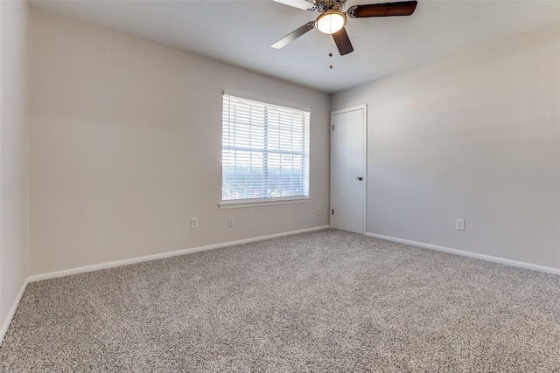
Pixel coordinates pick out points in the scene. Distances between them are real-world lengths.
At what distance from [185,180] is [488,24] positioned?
343 centimetres

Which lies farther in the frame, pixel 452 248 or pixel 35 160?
pixel 452 248

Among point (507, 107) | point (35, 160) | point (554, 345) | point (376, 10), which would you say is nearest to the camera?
point (554, 345)

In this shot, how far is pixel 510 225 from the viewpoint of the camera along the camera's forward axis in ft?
9.01

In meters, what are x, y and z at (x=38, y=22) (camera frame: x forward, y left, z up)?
(2.29, 2.08, 1.41)

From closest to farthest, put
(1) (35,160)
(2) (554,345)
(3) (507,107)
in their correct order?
1. (2) (554,345)
2. (1) (35,160)
3. (3) (507,107)

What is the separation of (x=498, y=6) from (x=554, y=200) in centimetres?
182

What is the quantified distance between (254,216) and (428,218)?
2.27 meters

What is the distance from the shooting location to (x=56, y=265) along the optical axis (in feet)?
7.82

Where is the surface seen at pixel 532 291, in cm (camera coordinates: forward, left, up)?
(211, -200, -83)

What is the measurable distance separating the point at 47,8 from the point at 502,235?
4.82m

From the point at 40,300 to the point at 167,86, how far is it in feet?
7.35

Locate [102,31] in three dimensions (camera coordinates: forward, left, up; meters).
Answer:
(2.58, 1.72, 1.51)

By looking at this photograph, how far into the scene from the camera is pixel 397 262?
9.26 feet

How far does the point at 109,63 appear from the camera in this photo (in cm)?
262

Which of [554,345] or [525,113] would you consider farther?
[525,113]

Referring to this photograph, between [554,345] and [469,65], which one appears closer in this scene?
[554,345]

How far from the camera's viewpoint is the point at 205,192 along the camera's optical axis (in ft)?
10.7

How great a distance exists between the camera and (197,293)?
80.1 inches

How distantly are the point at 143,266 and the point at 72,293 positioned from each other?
2.11 feet

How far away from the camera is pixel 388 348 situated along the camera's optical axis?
1.39 metres

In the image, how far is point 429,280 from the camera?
2320 millimetres

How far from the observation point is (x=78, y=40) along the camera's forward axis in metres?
2.46
